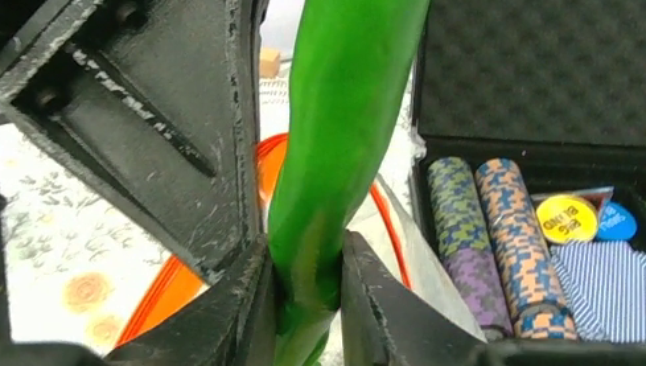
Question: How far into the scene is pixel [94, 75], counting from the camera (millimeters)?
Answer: 140 mm, roughly.

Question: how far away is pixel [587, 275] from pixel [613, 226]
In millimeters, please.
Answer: Roughly 86 mm in a straight line.

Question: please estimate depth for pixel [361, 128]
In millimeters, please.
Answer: 98 mm, roughly.

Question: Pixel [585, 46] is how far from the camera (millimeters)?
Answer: I'd say 514 mm.

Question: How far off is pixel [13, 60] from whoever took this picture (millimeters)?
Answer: Pixel [13, 60] sits about 134 mm away.

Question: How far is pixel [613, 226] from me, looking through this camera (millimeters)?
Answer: Estimated at 495 mm.

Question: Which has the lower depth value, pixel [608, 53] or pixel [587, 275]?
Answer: Pixel [587, 275] is nearer.

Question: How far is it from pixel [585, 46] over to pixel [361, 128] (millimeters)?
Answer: It's about 489 mm.

